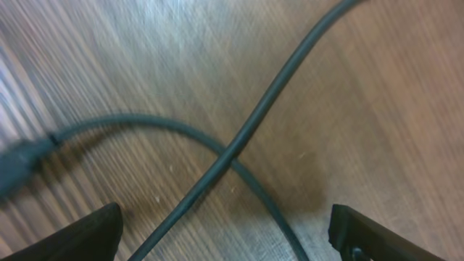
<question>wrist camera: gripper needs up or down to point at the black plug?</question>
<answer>Camera frame says up.</answer>
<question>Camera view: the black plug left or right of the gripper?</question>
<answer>Hmm, left.</answer>
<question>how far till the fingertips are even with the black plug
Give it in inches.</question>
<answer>The black plug is 0.4 inches ahead.</answer>
